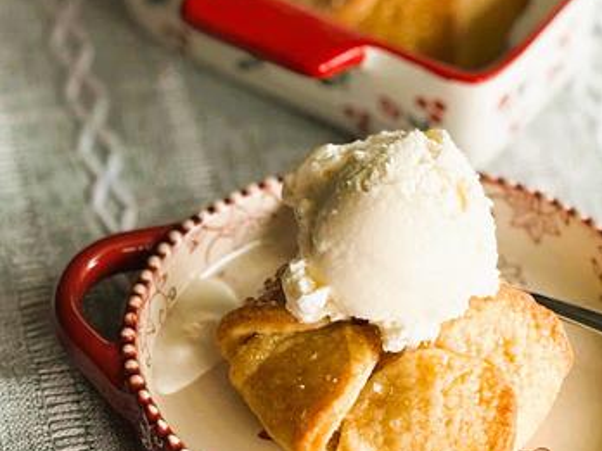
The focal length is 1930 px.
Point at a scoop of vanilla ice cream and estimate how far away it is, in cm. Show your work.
Location: (390, 235)
Edges: (298, 239), (493, 230)
Span in the image = √((493 - 298)² + (239 - 230)²) = 195 px
Physical span ≈ 5.3 cm
Depth = focal length × physical span / span in the image = 1930 × 5.3 / 195 = 52.5 cm
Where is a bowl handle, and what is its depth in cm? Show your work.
Location: (78, 325)
Edges: (94, 386), (108, 237)
Span in the image = √((108 - 94)² + (386 - 237)²) = 150 px
Physical span ≈ 4.3 cm
Depth = focal length × physical span / span in the image = 1930 × 4.3 / 150 = 55.3 cm
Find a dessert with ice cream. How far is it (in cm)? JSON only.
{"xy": [395, 323], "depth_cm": 52.5}
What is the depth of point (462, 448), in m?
0.52
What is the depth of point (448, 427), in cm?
51.7
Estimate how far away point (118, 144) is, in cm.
67.8
